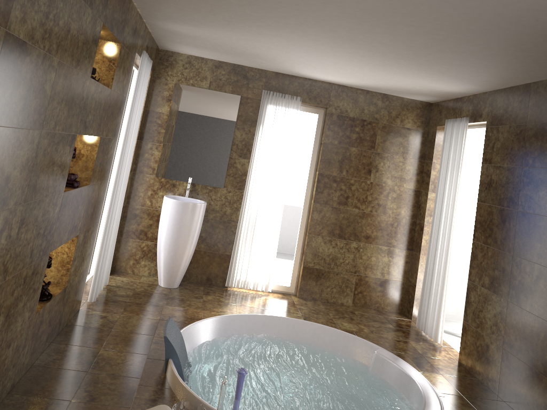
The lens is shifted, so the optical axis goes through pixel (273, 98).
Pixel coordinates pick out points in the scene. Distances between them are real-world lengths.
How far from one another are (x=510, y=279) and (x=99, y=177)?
11.0ft

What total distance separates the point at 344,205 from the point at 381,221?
1.60 feet

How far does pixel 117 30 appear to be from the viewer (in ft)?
10.8

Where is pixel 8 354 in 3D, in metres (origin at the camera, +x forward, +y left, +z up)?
(2.38, 1.37, -1.32)

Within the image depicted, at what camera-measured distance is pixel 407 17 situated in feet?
9.49

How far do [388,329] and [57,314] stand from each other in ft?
10.4

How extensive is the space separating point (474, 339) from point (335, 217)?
185 cm

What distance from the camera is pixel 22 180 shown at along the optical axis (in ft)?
7.01

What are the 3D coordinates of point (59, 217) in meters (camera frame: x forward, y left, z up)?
(2.79, 1.30, -0.72)

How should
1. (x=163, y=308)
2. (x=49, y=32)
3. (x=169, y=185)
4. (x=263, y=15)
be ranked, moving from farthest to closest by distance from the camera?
1. (x=169, y=185)
2. (x=163, y=308)
3. (x=263, y=15)
4. (x=49, y=32)

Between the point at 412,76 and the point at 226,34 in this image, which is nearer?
the point at 226,34

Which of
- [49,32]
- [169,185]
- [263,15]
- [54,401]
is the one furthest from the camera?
[169,185]

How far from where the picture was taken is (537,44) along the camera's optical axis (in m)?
2.94

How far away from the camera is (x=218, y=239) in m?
5.17

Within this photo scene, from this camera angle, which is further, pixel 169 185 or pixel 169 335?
pixel 169 185

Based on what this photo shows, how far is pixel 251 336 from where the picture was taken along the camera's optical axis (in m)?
3.67

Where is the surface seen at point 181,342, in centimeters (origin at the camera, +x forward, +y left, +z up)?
(304, 60, -160)

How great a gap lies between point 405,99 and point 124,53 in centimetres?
343

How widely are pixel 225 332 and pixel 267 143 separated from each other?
7.17 feet

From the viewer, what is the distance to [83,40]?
260cm

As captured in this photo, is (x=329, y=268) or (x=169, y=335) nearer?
(x=169, y=335)

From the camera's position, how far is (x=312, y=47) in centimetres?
404

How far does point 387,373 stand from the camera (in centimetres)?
334
